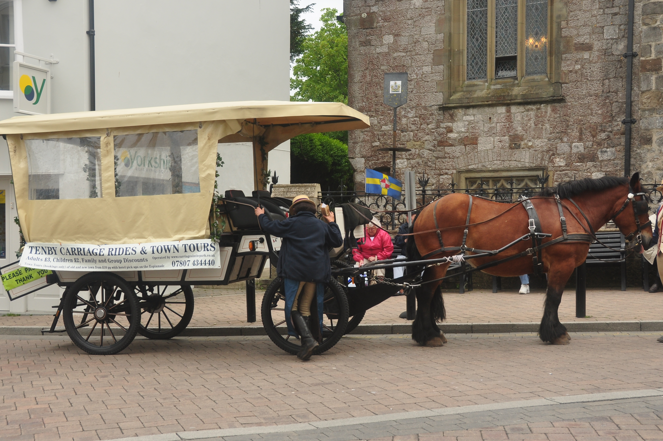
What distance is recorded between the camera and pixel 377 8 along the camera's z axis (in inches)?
743

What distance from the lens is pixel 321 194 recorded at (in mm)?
14671

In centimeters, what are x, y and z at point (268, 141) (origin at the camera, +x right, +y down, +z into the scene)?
(-82, -103, 968)

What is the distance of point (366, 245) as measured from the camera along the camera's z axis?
1070 cm

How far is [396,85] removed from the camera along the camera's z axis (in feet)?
56.8

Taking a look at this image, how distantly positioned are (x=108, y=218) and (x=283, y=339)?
2425mm

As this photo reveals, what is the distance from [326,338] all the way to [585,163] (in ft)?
36.0

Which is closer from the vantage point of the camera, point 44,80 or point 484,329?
point 484,329

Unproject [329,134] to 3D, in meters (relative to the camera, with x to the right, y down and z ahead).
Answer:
(-0.08, -3.98, 34.63)

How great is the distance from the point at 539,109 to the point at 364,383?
12.4m

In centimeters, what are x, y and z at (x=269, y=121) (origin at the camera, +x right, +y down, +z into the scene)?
(-77, -122, 915)

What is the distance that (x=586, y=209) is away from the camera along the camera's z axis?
8843mm

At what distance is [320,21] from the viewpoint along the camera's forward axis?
48.4 meters

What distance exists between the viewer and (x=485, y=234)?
28.5 feet

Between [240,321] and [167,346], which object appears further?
[240,321]

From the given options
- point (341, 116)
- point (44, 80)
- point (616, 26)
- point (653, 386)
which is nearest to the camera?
point (653, 386)

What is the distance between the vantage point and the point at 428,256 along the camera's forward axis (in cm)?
885

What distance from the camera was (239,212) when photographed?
27.8ft

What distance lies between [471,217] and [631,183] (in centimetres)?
193

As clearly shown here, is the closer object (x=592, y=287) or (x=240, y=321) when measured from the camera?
(x=240, y=321)

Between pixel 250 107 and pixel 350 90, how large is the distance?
11.4 m

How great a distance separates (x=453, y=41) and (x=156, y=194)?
11.8 metres

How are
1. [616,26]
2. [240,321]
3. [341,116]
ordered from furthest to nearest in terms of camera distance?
[616,26], [240,321], [341,116]
